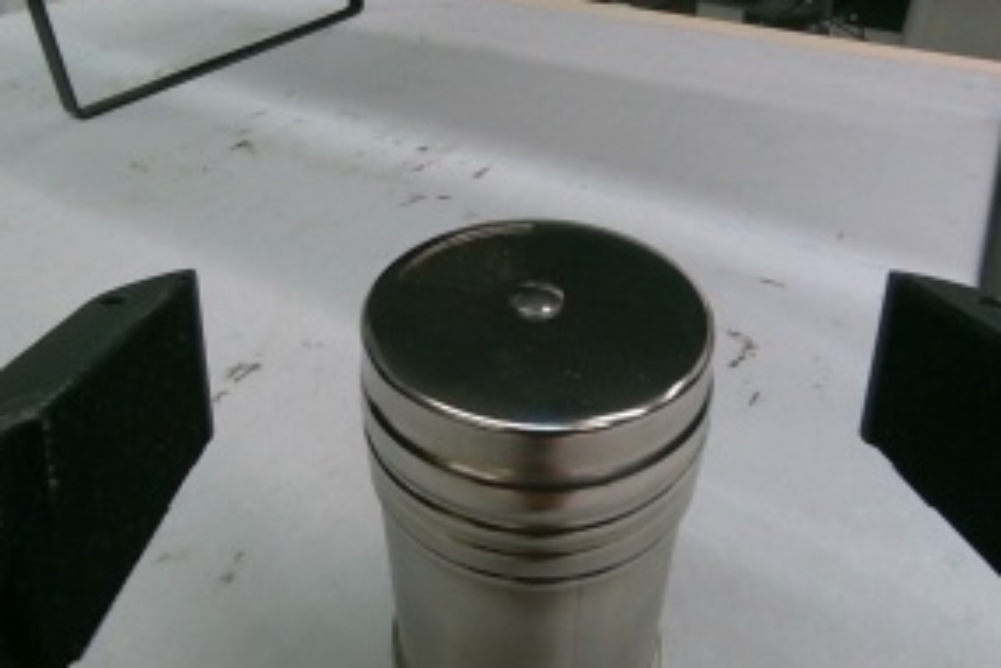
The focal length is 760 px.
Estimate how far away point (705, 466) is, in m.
0.17
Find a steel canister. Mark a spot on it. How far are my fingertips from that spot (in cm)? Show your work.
Where the fingertips would meet: at (525, 304), depth: about 11.2 cm
Steel canister: at (533, 438), depth: about 7.2 cm
Ahead = object depth - fingertip depth = 7.2 - 11.2 = -4.0 cm
Right of the fingertips: about -0.2 cm
Down from the fingertips: about 1.1 cm
Straight-line distance = sqrt(ahead^2 + right^2 + down^2) = sqrt((-4.0)^2 + (-0.2)^2 + 1.1^2) = 4.2 cm
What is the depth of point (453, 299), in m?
0.09
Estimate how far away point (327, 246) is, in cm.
24.8
